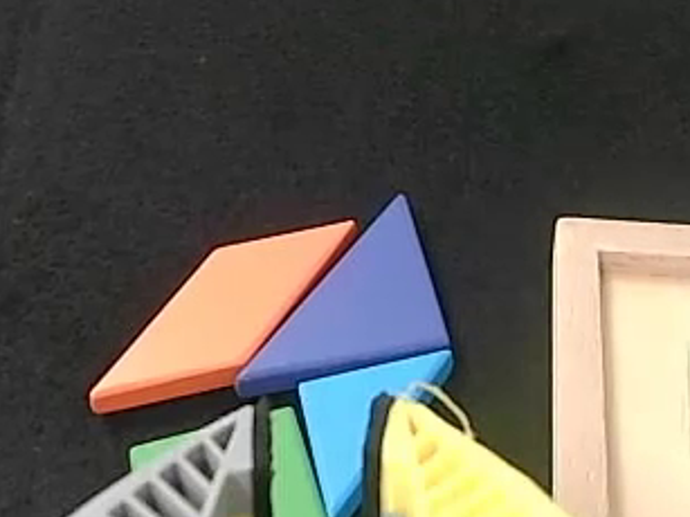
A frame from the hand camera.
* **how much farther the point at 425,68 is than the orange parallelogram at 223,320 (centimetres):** 6.5
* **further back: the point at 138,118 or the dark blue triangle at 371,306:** point at 138,118
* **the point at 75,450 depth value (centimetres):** 21.4
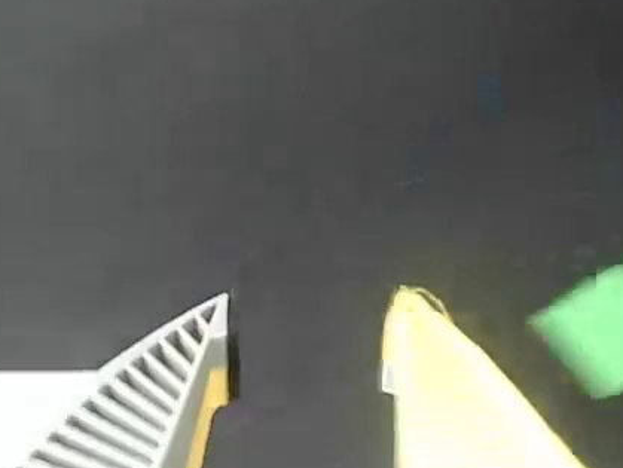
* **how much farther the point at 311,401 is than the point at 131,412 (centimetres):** 17.6
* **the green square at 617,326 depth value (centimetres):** 24.5
